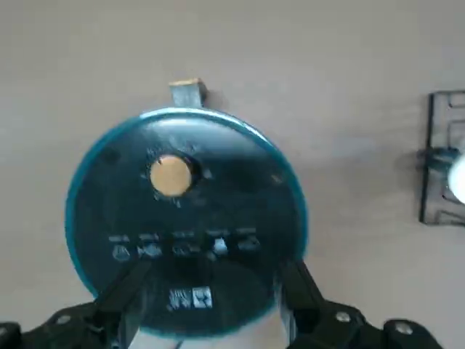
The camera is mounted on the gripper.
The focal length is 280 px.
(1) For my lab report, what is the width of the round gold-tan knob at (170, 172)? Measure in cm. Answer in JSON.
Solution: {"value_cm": 3.1}
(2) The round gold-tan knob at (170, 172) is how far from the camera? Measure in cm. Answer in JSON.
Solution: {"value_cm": 21.1}
